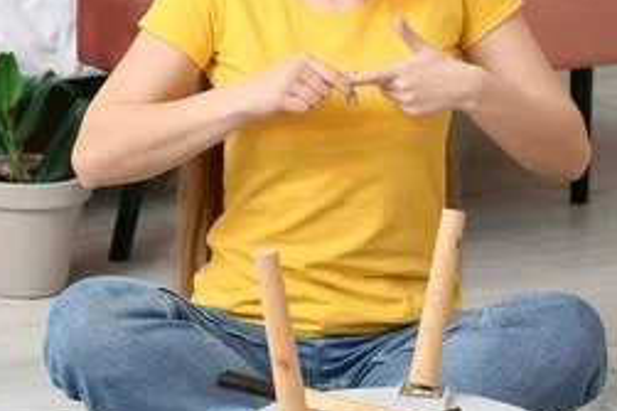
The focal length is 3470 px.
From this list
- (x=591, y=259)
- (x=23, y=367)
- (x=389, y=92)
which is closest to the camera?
(x=389, y=92)

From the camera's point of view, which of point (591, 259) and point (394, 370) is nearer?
point (394, 370)

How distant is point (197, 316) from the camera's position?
11.0ft

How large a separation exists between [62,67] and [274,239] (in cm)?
166

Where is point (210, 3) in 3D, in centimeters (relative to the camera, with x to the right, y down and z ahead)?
(-9, -19, 329)

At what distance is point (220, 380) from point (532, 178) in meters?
2.45

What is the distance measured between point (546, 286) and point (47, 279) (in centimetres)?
69

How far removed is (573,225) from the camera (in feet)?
17.1

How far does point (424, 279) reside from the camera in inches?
133

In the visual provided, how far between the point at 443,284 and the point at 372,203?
286mm

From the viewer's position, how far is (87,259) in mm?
4873

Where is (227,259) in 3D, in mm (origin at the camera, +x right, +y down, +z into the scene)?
(-80, 53, 3400)

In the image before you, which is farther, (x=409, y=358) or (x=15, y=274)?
(x=15, y=274)

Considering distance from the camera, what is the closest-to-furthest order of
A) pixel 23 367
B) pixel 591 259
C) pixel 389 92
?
pixel 389 92 < pixel 23 367 < pixel 591 259

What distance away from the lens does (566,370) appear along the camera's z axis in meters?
3.34

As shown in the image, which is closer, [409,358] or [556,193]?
[409,358]

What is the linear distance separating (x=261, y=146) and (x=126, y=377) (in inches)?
10.0

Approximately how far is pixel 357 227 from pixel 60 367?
317mm

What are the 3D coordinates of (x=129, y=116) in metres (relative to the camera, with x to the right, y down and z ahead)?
(-0.17, -0.08, 3.19)

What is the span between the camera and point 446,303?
9.94 ft

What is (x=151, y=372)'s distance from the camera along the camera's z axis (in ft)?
10.8

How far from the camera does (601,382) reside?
3.47 metres

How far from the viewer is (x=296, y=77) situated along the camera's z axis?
3002mm
